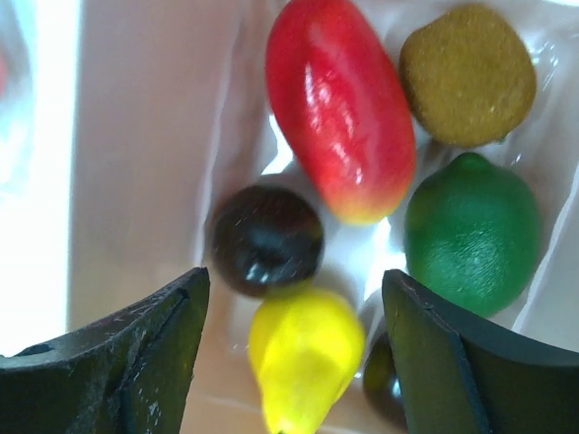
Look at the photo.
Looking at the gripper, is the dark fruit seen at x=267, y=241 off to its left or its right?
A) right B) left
B)
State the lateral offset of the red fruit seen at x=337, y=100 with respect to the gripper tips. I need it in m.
0.018 metres right.
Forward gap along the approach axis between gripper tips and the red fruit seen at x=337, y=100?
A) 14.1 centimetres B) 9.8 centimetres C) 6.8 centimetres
C)
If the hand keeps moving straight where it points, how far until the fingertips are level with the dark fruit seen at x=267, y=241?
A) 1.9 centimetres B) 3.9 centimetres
B)
